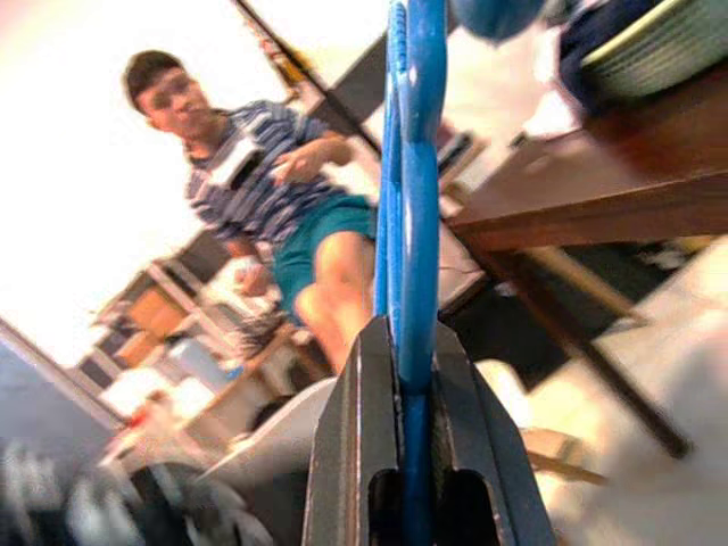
The real-world distance between pixel 405,288 and pixel 460,390 is approximately 2.1 centimetres.
Depth-wise, of pixel 166,112 and pixel 365,420, the nearer is pixel 365,420.
Looking through the camera, pixel 460,390 is about 7.7 centimetres away.
The distance from the camera to pixel 486,422 comes out to 7.3 centimetres.
Pixel 486,422 lies at a distance from pixel 365,420 of about 1.9 centimetres.
The direct distance between pixel 166,112 and pixel 567,137 works out to 107.6 centimetres.
Looking through the camera, pixel 567,137 is about 68.9 centimetres away.
Pixel 445,437 has a depth from the camera of 7.0 centimetres.
